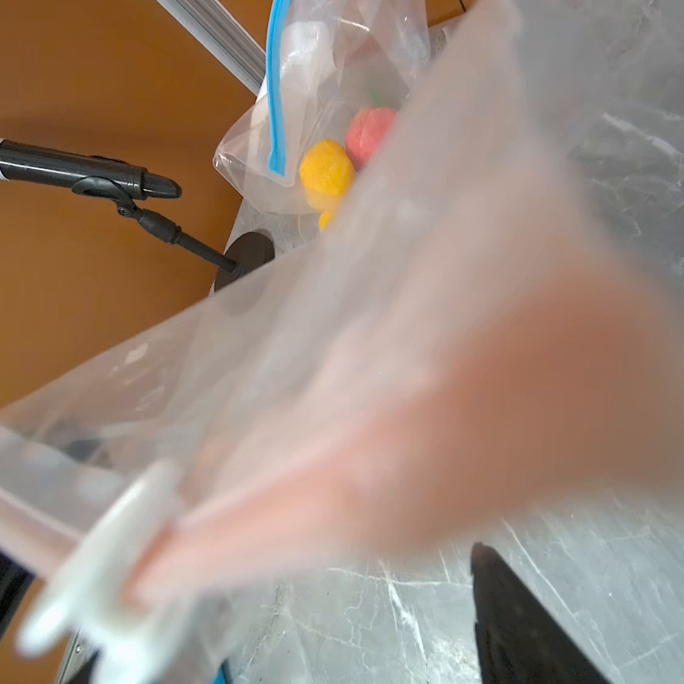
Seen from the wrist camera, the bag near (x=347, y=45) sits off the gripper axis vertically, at 13.3 cm up.
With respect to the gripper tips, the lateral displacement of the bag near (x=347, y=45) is 0.5 cm right.
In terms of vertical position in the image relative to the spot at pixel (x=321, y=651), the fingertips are further up.
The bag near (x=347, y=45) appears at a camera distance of 30.5 cm.
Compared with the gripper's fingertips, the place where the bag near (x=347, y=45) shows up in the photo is higher.
